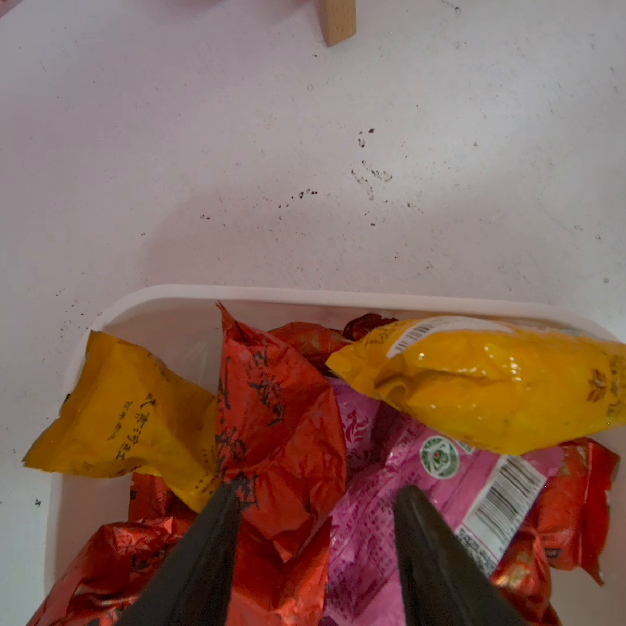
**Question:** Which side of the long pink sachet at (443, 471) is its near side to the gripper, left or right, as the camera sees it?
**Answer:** left

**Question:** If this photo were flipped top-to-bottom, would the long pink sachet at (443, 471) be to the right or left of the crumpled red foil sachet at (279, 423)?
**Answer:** right

